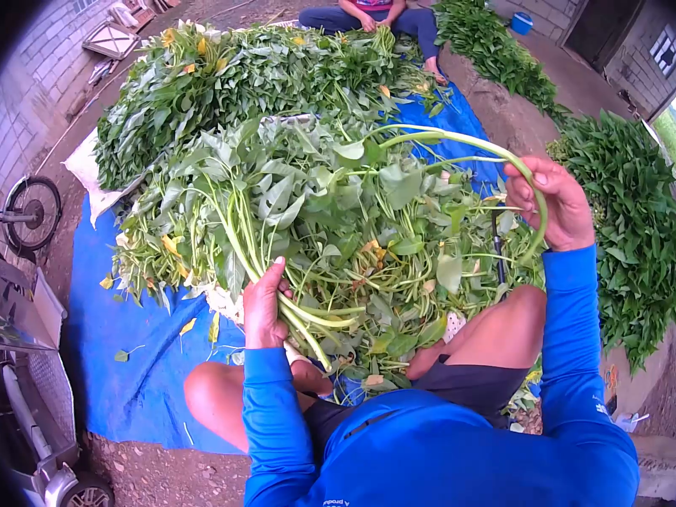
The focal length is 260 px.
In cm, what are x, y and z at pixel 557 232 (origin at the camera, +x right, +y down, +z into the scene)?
(27.5, -2.9, 24.1)

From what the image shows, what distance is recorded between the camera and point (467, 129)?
106.8cm

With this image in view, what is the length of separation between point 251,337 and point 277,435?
0.509 feet

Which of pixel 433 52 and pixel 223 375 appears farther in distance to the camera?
pixel 433 52

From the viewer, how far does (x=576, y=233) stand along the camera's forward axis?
0.218 metres

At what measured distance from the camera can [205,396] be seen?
12.76 inches

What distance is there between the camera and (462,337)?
521 millimetres

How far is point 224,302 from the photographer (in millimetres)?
807

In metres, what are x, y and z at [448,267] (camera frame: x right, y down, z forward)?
(0.164, 0.020, 0.364)

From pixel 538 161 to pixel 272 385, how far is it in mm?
464

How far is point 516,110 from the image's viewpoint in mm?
793

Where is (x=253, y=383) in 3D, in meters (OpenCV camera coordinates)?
(-0.129, 0.193, 0.342)

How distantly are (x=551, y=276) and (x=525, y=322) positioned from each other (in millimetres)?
145

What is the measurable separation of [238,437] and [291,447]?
0.096m

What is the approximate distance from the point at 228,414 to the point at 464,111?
151.1 cm

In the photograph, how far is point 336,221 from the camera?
26.90 inches

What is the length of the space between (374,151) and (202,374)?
0.447 m

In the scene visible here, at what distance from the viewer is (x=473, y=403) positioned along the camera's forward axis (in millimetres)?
423

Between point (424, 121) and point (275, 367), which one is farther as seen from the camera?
point (424, 121)

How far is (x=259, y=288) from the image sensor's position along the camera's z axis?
388mm

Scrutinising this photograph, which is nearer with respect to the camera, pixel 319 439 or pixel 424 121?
pixel 319 439
